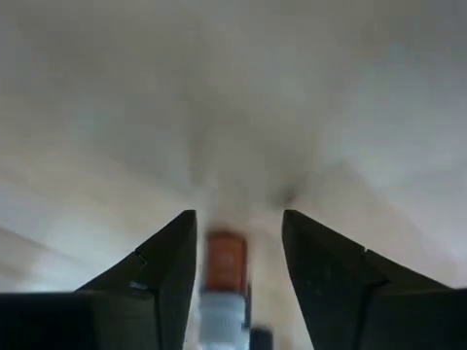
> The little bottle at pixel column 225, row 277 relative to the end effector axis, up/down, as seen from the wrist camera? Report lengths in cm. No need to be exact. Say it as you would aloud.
Two centimetres down
